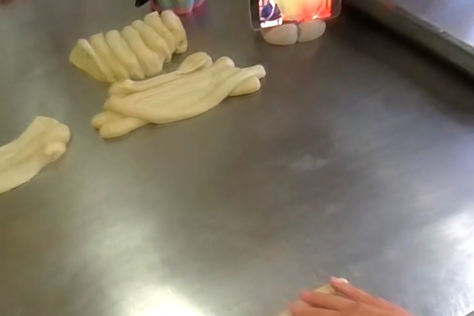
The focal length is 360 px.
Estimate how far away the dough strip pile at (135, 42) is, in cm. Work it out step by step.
Opposite edges: (72, 64), (182, 23)
Physical size ≈ 20.6 cm
Size in pixels = √((182 - 72)² + (64 - 23)²) = 117 px
Distance = focal length · physical size / size in pixels = 360 · 20.6 / 117 = 63.4 cm
